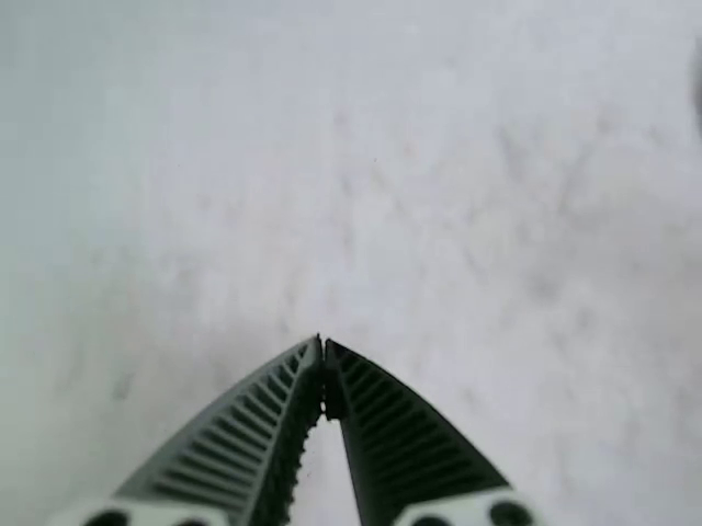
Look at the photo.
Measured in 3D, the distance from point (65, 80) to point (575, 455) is 24.1 cm.
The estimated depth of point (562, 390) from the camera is 14.9 cm.
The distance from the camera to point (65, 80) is 21.7 cm.
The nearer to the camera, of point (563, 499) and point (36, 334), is point (563, 499).
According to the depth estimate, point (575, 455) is 14.4 cm from the camera.
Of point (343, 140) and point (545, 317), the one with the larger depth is point (343, 140).
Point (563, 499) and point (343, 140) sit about 13.3 cm from each other.
